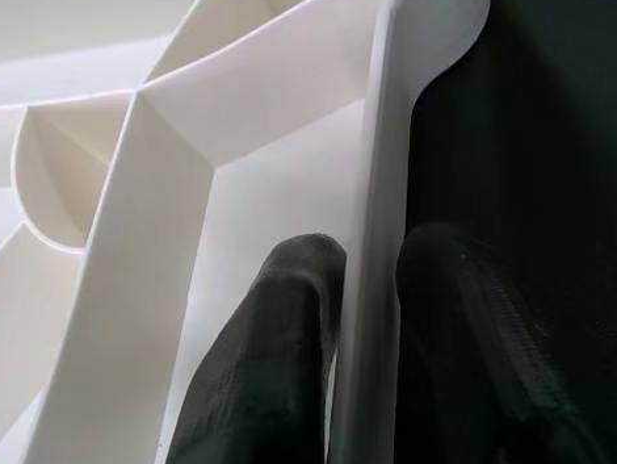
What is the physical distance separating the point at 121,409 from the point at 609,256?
0.325 feet

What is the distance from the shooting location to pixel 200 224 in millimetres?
125

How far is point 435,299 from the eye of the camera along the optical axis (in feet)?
0.250

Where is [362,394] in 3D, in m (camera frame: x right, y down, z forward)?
(0.008, 0.023, 0.077)

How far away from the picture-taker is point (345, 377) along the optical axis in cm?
7.4

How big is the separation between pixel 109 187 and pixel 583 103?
0.342 feet

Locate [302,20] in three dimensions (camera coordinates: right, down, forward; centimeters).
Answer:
(-0.1, -4.1, 10.1)

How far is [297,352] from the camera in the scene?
62mm

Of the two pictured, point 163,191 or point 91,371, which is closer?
point 91,371

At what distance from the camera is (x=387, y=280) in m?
0.104

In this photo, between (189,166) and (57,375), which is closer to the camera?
(57,375)

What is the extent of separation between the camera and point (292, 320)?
0.218 feet

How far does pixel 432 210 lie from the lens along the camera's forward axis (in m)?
0.103

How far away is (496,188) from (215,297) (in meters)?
0.064

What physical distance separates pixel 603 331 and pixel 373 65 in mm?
67

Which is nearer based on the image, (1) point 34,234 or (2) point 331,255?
(2) point 331,255

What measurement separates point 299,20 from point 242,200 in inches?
1.64

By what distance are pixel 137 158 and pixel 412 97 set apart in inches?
2.61

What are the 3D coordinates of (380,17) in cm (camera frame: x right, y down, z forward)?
(1.3, -3.9, 9.6)

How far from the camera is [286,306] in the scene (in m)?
0.069

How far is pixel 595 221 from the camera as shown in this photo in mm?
96
